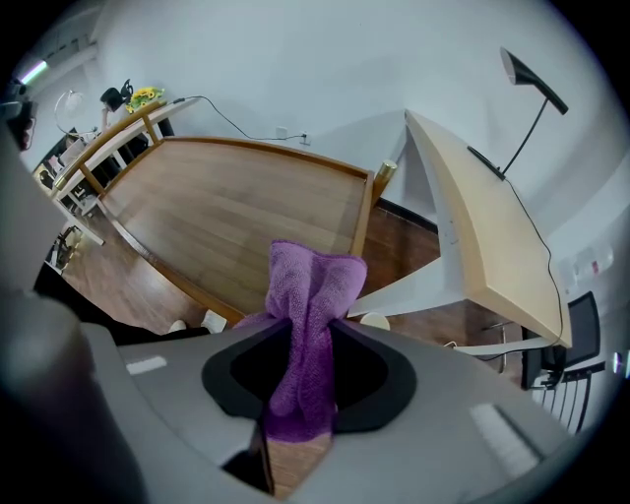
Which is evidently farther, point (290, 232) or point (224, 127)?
point (224, 127)

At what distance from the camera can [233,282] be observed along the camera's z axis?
0.446ft

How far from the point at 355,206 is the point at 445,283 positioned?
14.9 cm

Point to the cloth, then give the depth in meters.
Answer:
[307,294], 0.104 meters

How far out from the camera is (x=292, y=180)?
0.219m

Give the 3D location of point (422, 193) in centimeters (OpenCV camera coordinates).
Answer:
(74.8, -37.6, 85.7)

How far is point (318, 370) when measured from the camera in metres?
0.077

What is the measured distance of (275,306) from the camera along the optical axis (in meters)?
0.104

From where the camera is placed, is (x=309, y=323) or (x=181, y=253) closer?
(x=309, y=323)

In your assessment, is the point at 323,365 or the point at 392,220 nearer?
the point at 323,365

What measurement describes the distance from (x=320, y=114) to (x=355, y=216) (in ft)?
3.038

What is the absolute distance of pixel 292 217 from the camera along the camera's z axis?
184mm

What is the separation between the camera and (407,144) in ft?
2.159

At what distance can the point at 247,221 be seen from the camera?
0.569 feet

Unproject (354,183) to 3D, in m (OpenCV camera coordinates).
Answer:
(0.067, -0.107, 0.231)

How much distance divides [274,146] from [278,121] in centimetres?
89.6

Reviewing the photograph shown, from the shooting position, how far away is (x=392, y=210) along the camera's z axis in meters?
1.066

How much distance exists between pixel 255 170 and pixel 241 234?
0.131 metres
